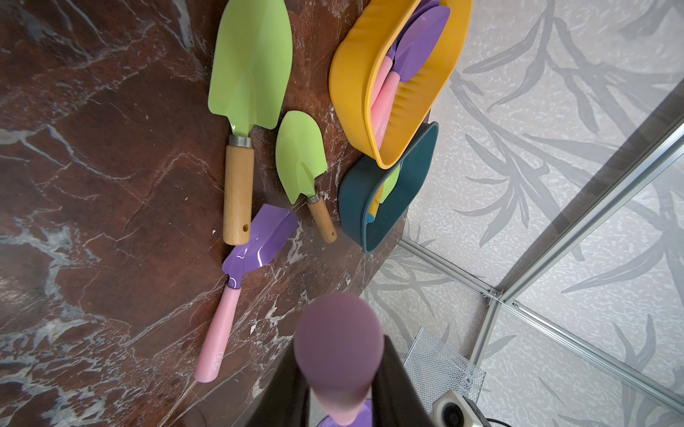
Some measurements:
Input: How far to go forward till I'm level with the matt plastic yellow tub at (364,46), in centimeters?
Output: Around 20.5 centimeters
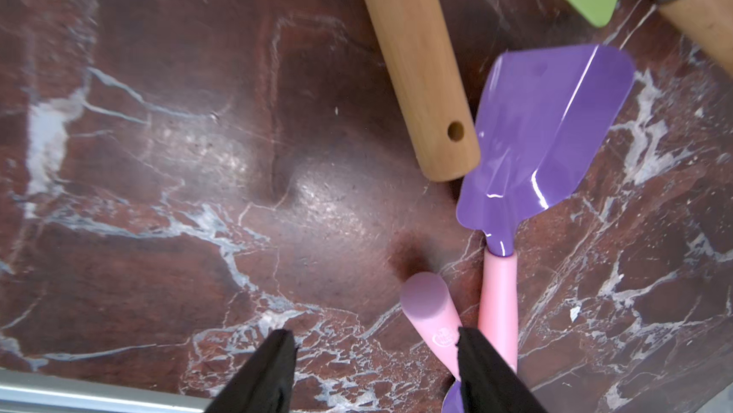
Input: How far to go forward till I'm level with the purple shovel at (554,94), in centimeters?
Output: Around 5.9 centimeters
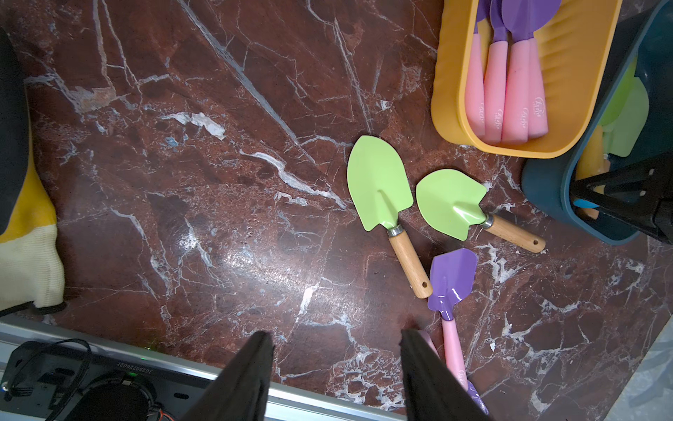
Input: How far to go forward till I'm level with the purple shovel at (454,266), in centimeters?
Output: Around 18.0 centimeters
